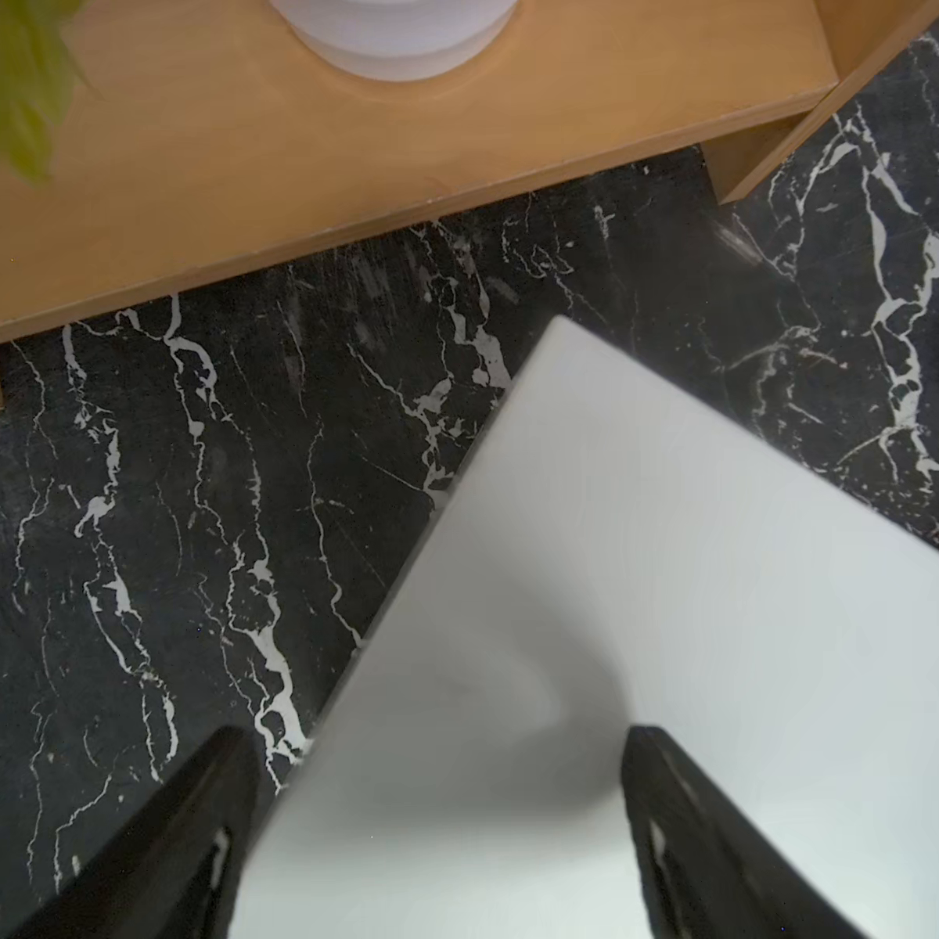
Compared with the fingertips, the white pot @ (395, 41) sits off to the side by 0.6in to the left.
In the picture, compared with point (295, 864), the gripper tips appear higher.
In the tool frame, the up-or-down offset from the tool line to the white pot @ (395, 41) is 4.8in up.
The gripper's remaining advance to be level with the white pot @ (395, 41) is 5.1in.
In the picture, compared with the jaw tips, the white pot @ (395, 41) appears higher.
